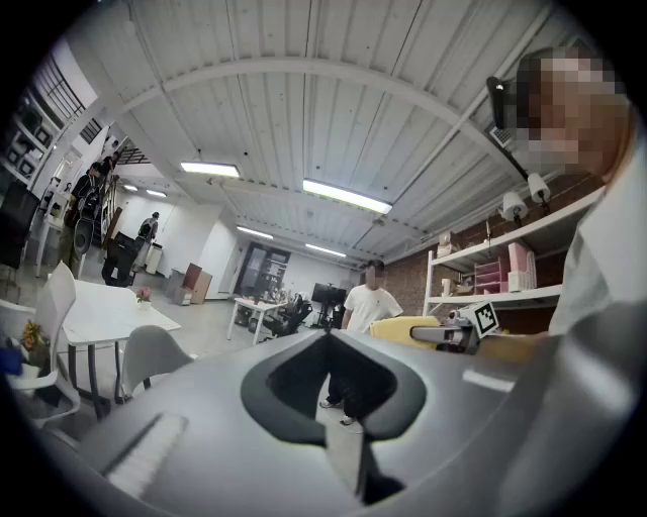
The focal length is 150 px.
**Question:** Which is further into the scene, the spot at pixel (309, 177) or the spot at pixel (356, 126)?
Options: the spot at pixel (309, 177) | the spot at pixel (356, 126)
**Answer:** the spot at pixel (309, 177)

**Question:** the depth at the spot at pixel (455, 165)?
Options: 230 centimetres | 130 centimetres
**Answer:** 130 centimetres

**Question:** How far is the spot at pixel (356, 126) from the spot at pixel (332, 246)?
Options: 355 centimetres | 555 centimetres | 866 centimetres | 1351 centimetres
**Answer:** 355 centimetres

**Question:** How much extra distance from the camera does the spot at pixel (341, 234) have compared with the spot at pixel (273, 157)?
Options: 208 centimetres | 127 centimetres
**Answer:** 208 centimetres

**Question:** For this photo, is the spot at pixel (332, 246) or the spot at pixel (235, 183) closer to the camera?
Options: the spot at pixel (332, 246) | the spot at pixel (235, 183)
**Answer:** the spot at pixel (235, 183)

**Question:** Distance from the spot at pixel (341, 234) to the spot at pixel (309, 177)?
Options: 203 centimetres | 337 centimetres | 122 centimetres | 560 centimetres
**Answer:** 203 centimetres

